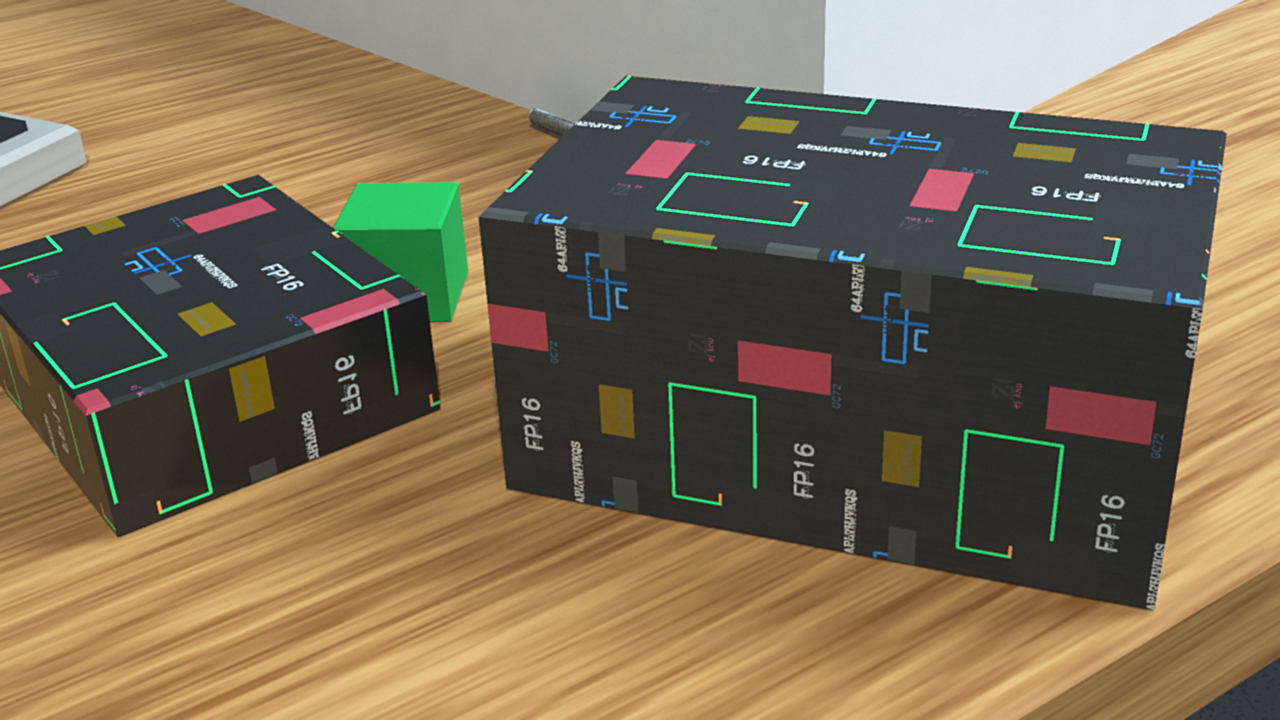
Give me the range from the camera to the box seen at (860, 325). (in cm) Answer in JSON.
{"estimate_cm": 26.0}

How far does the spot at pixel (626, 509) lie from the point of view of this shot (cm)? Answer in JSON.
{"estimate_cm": 29.8}

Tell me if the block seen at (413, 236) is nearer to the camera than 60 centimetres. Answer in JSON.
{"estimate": true}

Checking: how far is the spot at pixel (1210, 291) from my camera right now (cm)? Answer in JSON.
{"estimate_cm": 36.5}

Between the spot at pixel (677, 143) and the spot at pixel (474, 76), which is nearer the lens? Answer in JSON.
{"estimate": "spot at pixel (677, 143)"}

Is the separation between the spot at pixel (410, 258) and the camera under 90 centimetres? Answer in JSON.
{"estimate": true}

